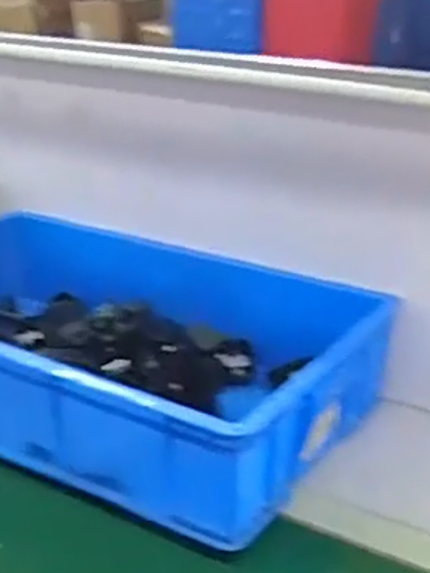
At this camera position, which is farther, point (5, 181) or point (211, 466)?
point (5, 181)

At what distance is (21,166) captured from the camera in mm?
1407

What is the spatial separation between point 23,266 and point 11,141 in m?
0.243

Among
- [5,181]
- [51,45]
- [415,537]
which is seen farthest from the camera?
[5,181]

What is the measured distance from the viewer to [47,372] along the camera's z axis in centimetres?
85.7

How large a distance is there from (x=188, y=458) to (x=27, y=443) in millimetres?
225

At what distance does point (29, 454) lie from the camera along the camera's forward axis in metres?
0.917

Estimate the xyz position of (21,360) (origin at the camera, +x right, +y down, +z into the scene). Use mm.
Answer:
(-202, 77, 875)

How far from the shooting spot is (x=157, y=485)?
0.830 meters

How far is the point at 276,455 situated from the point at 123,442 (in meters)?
0.153

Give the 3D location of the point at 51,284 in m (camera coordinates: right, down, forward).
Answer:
(-0.249, -0.003, 1.285)

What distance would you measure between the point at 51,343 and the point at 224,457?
449mm

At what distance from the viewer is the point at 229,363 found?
1154 millimetres

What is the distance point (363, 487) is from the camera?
35.54 inches

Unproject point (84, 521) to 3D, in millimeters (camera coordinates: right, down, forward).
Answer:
(-139, 250, 882)

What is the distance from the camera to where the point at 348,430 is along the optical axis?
3.161ft

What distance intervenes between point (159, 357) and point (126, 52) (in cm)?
43.4

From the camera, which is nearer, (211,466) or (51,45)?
(211,466)

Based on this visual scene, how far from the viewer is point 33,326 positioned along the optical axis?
118.6 cm

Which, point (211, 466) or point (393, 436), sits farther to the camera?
point (393, 436)

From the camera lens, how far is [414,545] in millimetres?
846

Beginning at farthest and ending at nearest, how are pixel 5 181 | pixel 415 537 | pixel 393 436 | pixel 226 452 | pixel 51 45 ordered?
pixel 5 181 > pixel 51 45 > pixel 393 436 > pixel 415 537 > pixel 226 452

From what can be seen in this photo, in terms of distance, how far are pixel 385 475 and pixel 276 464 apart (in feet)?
0.512
